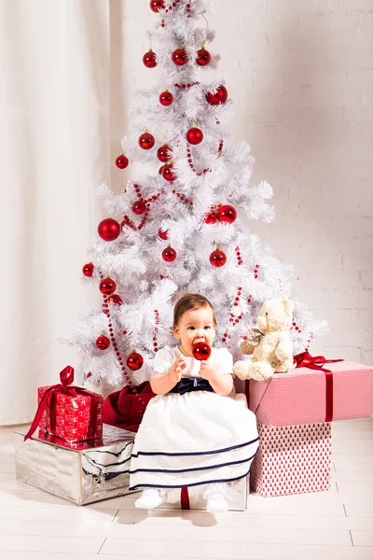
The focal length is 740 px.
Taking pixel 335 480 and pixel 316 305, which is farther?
pixel 316 305

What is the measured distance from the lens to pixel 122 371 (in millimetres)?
2646

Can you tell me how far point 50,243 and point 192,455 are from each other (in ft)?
5.09

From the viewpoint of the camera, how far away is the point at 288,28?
3.36m

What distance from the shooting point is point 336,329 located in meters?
3.40

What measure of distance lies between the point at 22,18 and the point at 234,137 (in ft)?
3.49

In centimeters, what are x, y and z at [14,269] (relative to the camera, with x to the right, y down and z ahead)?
(-76, -5, 327)

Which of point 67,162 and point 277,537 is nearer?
point 277,537

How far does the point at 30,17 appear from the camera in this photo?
321cm

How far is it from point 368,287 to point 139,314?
134 centimetres

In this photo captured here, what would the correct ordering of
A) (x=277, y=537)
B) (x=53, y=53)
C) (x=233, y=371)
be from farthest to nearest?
(x=53, y=53) > (x=233, y=371) > (x=277, y=537)

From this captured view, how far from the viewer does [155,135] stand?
108 inches

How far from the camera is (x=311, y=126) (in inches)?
132

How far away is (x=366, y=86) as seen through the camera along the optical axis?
3342mm

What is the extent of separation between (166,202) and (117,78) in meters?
1.12

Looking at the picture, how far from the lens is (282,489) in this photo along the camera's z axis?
90.1 inches

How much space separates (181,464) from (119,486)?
11.9 inches

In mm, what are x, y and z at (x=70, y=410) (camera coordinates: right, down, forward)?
(-352, 394, 2238)

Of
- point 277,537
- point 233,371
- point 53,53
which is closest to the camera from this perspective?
point 277,537

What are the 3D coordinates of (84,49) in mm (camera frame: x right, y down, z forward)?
(-460, -1040, 3330)

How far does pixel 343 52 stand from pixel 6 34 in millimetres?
1494

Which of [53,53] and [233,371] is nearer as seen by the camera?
[233,371]

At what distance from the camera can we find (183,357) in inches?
87.9
